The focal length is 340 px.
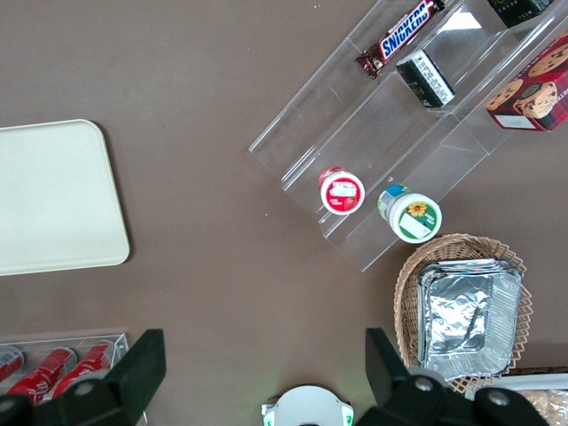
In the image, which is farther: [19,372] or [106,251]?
[19,372]

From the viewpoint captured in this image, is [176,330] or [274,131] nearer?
[274,131]

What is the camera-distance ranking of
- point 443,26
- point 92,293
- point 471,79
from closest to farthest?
point 471,79
point 443,26
point 92,293

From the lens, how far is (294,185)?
1.935 ft

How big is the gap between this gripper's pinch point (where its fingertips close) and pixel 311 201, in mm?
452

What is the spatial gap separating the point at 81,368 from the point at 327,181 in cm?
55.1

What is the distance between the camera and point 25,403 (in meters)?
0.092

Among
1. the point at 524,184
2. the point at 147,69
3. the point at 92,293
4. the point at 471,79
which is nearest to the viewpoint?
the point at 471,79

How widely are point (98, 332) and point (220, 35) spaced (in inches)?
23.98

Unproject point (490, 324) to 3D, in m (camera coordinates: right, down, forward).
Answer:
(0.359, 0.197, 0.601)

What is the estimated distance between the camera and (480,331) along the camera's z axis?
0.607 m

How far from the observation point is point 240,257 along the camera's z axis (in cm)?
63.8

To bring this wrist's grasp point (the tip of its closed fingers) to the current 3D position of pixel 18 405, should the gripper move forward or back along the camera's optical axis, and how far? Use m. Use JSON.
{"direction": "back", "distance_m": 0.064}

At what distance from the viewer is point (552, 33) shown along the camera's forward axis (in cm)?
40.6

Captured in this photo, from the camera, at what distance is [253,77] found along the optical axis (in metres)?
0.554

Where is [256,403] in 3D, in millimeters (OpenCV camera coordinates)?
(-69, 406, 726)

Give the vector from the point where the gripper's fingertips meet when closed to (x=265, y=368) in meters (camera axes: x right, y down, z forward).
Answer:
(-0.036, 0.267, 0.548)

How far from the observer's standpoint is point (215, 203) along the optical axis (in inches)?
24.07

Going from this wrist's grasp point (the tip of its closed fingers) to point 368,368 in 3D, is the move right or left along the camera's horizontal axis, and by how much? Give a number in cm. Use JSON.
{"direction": "right", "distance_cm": 4.1}

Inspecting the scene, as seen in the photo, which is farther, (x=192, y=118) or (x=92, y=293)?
(x=92, y=293)

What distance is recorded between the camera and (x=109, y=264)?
2.112ft

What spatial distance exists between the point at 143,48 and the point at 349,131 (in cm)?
35.8

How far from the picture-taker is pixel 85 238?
631 millimetres

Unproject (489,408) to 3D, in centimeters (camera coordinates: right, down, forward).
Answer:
(5.1, 4.9, 8.5)

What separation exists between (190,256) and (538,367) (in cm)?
73.4

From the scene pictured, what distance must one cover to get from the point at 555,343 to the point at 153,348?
2.726 feet

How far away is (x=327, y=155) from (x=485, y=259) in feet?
1.045
